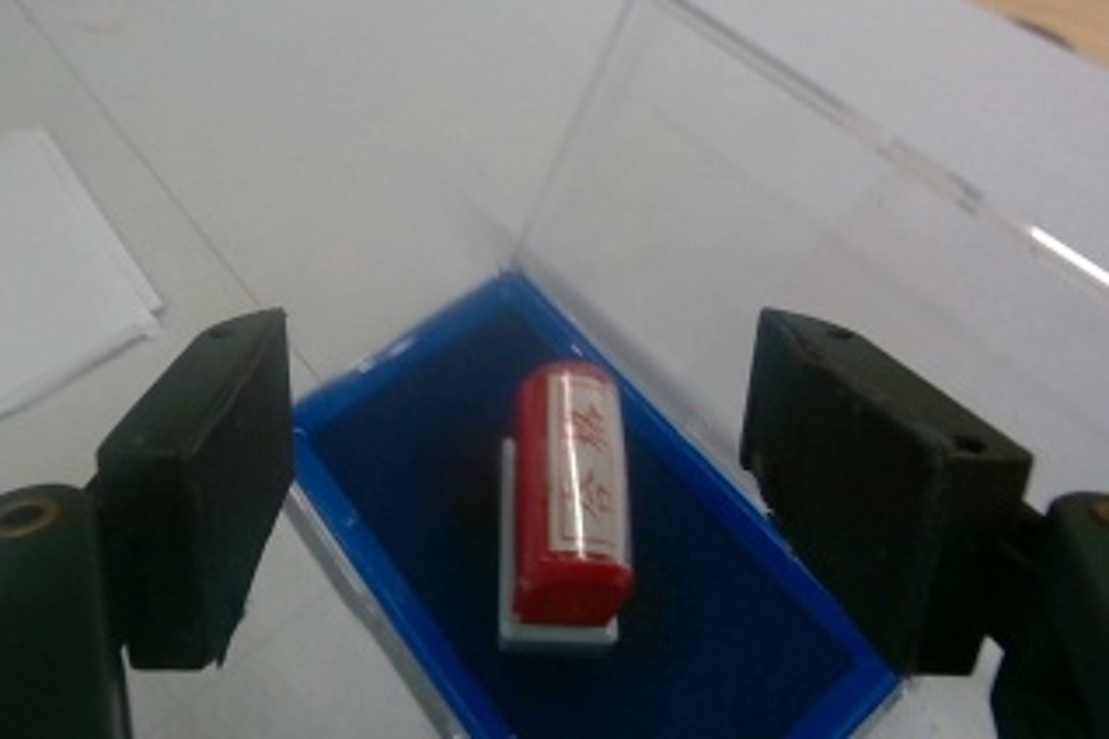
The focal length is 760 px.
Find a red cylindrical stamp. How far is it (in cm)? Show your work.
Location: (573, 566)
Edges: (517, 494), (625, 494)
Span in pixels = 625 - 517 = 108 px
Physical span ≈ 1.8 cm
Distance = focal length · physical span / span in pixels = 760 · 1.8 / 108 = 12.7 cm
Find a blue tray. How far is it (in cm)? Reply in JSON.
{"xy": [744, 660], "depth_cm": 16.0}
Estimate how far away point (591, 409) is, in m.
0.133
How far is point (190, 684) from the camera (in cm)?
17.4
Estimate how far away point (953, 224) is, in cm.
24.0
